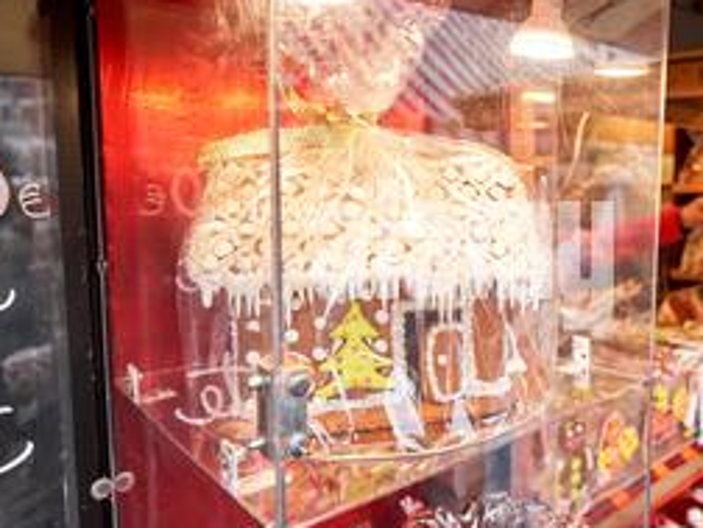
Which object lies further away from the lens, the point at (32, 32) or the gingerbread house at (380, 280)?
the point at (32, 32)
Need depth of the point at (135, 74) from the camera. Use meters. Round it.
0.69 m
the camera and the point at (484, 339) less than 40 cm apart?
no
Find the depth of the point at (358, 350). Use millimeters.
583 mm
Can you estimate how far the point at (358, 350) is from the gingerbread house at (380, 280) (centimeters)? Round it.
6 cm
